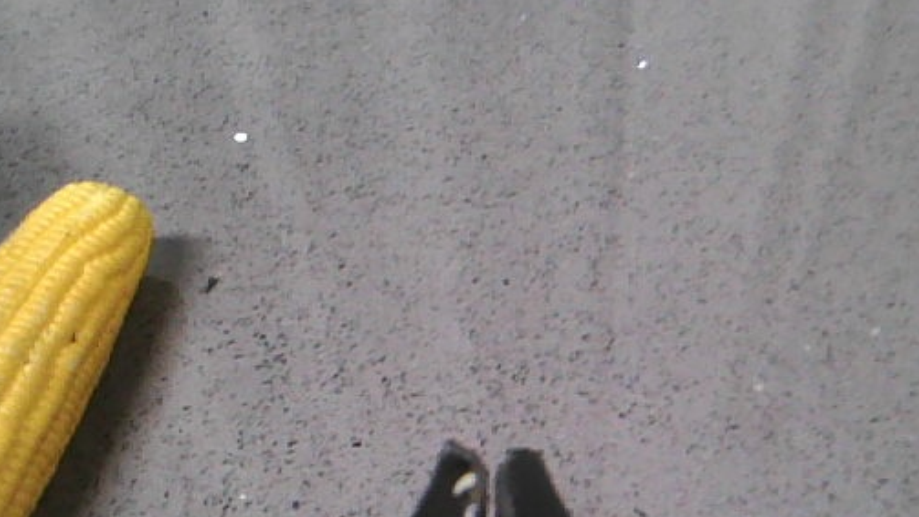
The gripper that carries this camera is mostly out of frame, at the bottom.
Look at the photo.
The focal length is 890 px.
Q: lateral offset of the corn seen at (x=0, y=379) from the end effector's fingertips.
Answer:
left: 5.3 in
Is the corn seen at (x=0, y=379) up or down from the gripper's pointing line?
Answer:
down
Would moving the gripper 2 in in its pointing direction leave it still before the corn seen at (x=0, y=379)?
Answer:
yes
